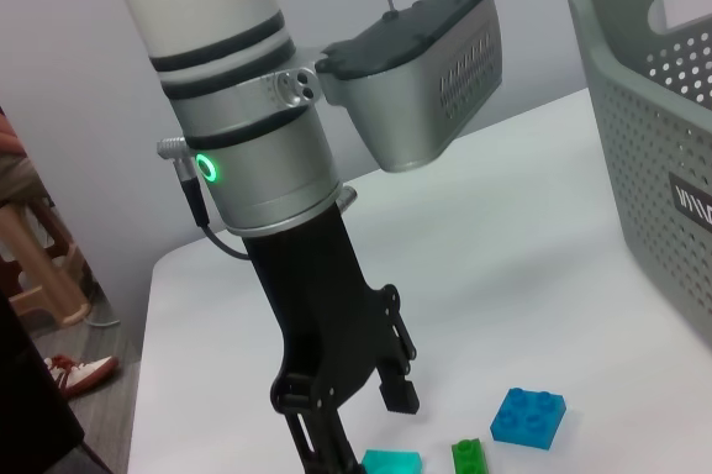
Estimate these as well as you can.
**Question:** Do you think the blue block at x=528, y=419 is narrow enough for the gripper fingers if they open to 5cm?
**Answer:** yep

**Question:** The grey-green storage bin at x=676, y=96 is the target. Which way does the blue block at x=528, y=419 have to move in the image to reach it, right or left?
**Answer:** right

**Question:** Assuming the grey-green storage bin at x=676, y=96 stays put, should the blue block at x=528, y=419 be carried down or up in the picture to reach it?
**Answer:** up

